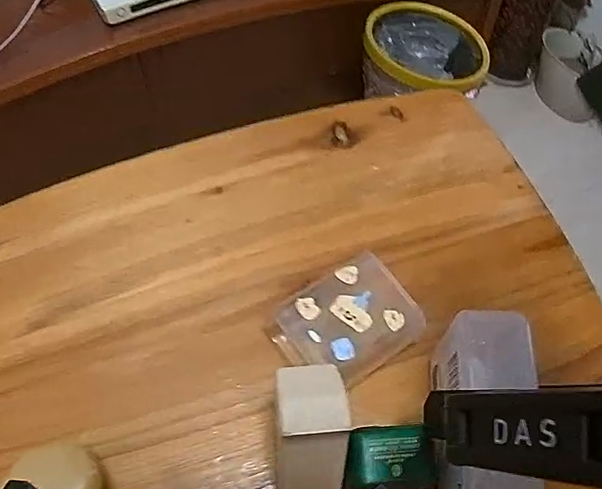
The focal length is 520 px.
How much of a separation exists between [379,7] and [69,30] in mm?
604

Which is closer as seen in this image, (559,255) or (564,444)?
(564,444)

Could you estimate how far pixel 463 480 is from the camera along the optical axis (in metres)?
0.160

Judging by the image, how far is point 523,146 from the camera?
1.243 meters

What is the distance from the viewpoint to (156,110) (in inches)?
38.84

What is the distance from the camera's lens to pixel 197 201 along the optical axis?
28.1 centimetres

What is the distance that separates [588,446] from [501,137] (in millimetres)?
1297

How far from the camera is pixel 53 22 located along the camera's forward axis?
0.853m

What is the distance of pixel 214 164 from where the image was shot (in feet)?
0.971

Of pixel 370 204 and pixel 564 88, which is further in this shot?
pixel 564 88

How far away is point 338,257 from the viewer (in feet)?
0.883

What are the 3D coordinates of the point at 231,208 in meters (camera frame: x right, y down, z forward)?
(-0.037, -0.020, 0.280)

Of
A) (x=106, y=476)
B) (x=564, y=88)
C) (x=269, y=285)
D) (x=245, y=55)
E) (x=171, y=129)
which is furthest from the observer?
(x=564, y=88)

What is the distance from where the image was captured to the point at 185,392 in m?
0.224

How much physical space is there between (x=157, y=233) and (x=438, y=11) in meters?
0.969

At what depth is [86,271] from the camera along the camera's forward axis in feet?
0.832

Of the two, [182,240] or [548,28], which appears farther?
[548,28]

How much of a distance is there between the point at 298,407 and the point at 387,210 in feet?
0.488

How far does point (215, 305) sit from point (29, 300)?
9.9 cm

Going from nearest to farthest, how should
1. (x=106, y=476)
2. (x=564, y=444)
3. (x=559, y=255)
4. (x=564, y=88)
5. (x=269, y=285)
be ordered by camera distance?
1. (x=564, y=444)
2. (x=106, y=476)
3. (x=269, y=285)
4. (x=559, y=255)
5. (x=564, y=88)

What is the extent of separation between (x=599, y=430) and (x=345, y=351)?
13.8 centimetres

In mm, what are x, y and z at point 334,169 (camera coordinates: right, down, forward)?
(20, -44, 301)

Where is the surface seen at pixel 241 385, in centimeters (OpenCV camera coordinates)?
(-2.7, 6.4, 22.8)
